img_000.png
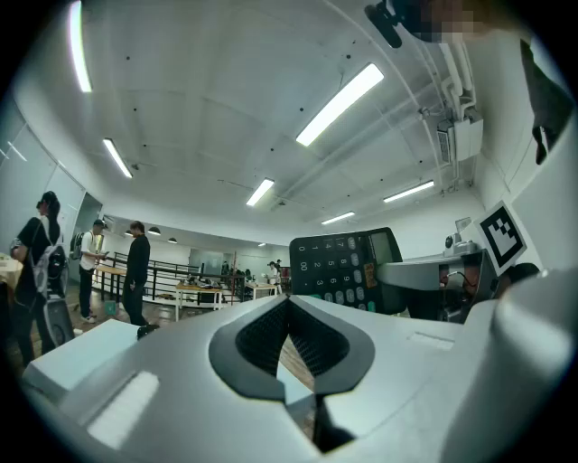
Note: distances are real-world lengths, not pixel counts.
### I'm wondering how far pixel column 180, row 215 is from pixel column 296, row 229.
13.5 ft

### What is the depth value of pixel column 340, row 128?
6.7 ft

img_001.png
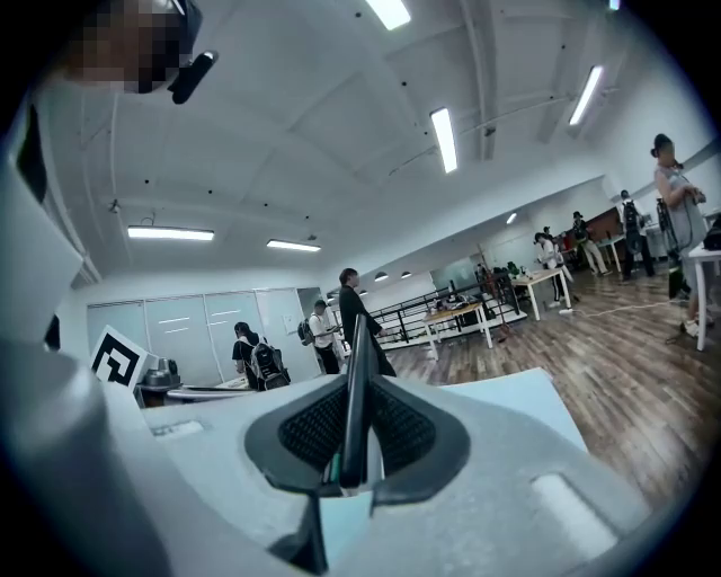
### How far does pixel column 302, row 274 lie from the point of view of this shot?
14.9 ft

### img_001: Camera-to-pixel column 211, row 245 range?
9.1 ft

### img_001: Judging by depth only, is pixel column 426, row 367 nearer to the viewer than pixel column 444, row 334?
yes

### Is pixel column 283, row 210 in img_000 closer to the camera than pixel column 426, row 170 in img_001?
no

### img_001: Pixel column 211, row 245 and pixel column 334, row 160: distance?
9.6 ft

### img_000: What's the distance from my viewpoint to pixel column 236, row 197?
14.3 ft

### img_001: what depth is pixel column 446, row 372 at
6.9 ft

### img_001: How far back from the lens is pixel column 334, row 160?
7.9 ft

